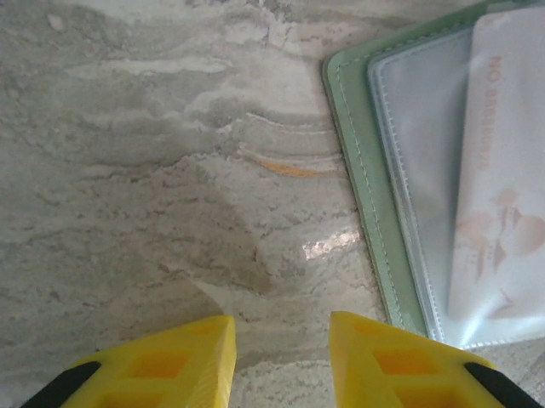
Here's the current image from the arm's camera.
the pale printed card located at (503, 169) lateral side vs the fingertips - Right.
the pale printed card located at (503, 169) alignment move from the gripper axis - Right by 60 millimeters; up by 41 millimeters.
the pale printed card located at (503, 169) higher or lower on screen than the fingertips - Higher.
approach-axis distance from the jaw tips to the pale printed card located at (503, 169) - 17 millimeters.
